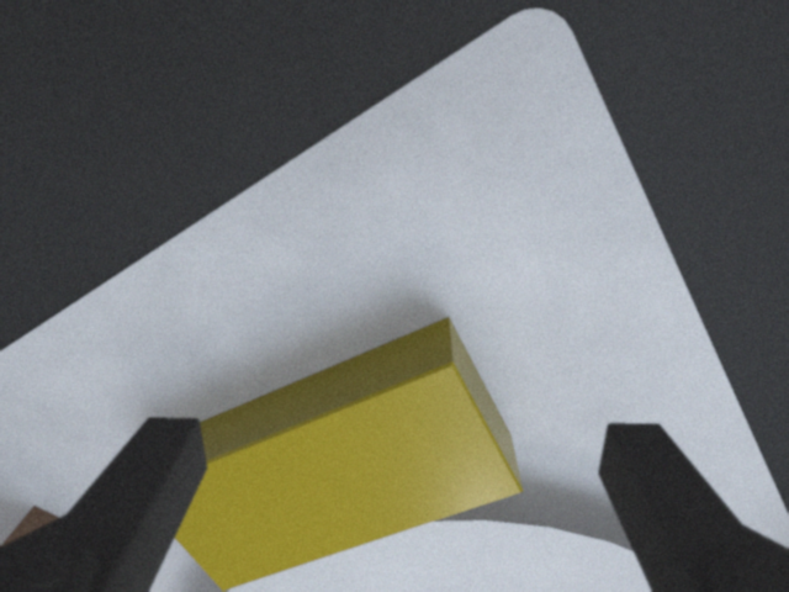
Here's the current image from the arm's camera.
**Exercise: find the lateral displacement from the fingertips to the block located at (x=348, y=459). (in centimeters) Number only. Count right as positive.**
-1.6

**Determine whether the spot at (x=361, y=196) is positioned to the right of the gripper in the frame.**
No

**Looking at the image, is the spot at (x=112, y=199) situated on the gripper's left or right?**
left

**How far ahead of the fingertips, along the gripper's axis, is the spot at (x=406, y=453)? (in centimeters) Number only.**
5.8

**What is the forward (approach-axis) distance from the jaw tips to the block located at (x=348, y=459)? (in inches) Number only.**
2.3

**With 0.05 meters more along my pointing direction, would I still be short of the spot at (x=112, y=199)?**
Yes

